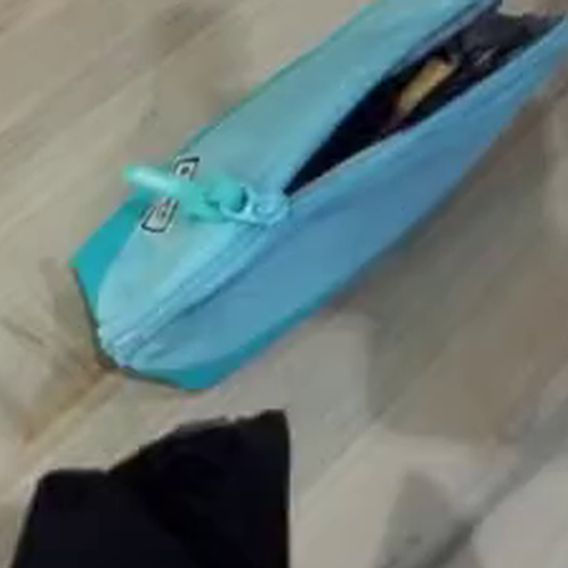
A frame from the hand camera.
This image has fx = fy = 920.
<question>How wide does the bag at (304,183) measure? [cm]</question>
<answer>7.7 cm</answer>
<question>Tell me the distance between the camera and the bag at (304,183). [cm]</question>
<answer>32.1 cm</answer>
